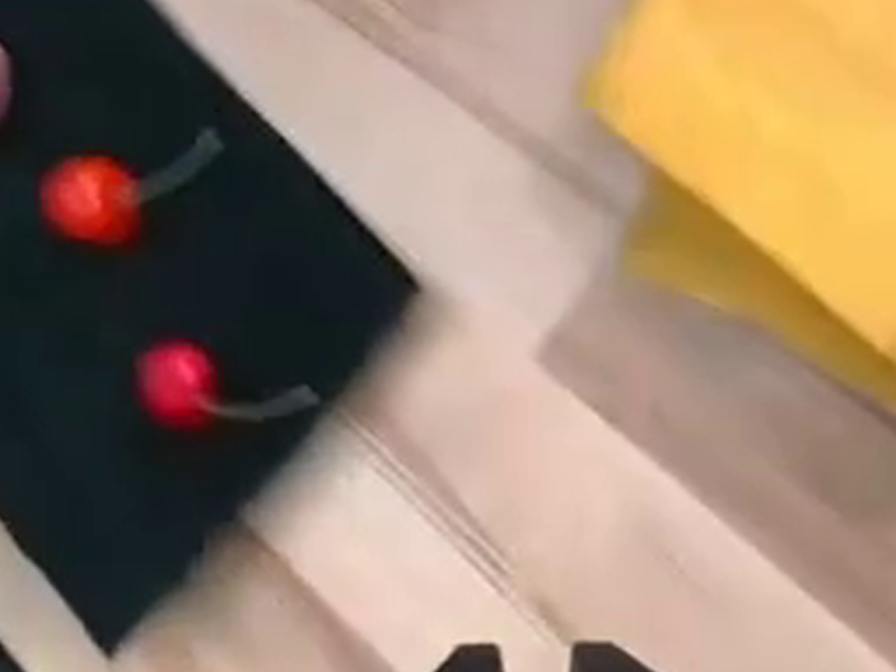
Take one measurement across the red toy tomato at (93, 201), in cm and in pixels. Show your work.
True size ≈ 2.7 cm
Edges: (43, 201), (138, 201)
Size in pixels = 138 - 43 = 95 px
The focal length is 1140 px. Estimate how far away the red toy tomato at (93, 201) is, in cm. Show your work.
Depth = focal length × true size / size in pixels = 1140 × 2.7 / 95 = 32.4 cm
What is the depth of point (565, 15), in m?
0.278
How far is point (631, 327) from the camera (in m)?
0.276
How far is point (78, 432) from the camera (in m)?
0.325
